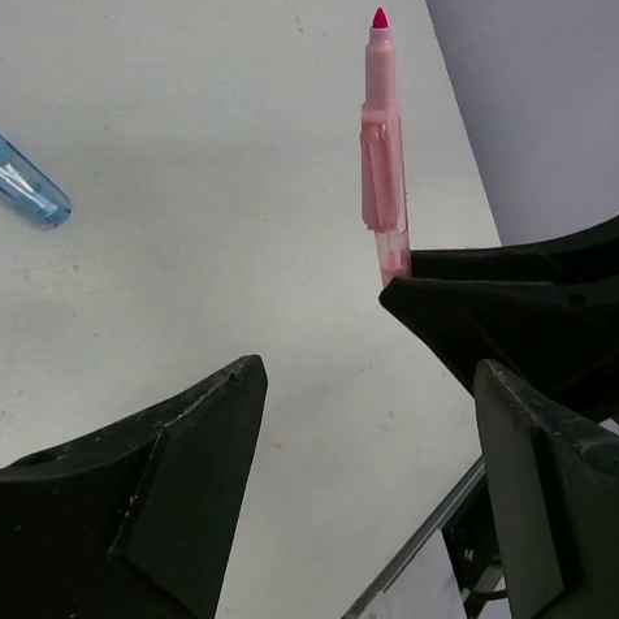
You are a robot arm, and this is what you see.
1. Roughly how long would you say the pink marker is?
97 millimetres
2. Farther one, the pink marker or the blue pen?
The blue pen
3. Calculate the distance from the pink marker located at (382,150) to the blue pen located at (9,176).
202 millimetres
